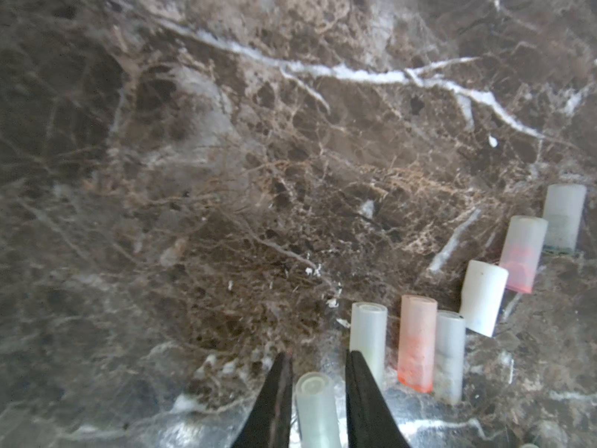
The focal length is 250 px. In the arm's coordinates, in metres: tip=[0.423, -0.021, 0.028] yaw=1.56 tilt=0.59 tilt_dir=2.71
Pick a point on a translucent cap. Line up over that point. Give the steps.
Translucent cap: at (314, 407)
Where the gripper would land: (310, 349)
Error right in the image ≈ 0.000 m
Error up in the image ≈ -0.020 m
Image right, in the arm's axes = (cos(yaw), sin(yaw)) = (cos(1.56), sin(1.56)) = (0.011, 1.000)
Image up, in the arm's axes = (-sin(yaw), cos(yaw)) = (-1.000, 0.011)
Move = error right × image right + error up × image up = 0.000 × (0.011, 1.000) + (-0.020) × (-1.000, 0.011) = (0.020, 0.000) m
Target = tip + move = (0.423, -0.021) + (0.020, 0.000) = (0.443, -0.021) m
Distance to move = √(0.020² + 0.000²) = 0.02000 m
Lined up before moving (within 0.02 m)? 0.02000 ≥ 0.02, so no
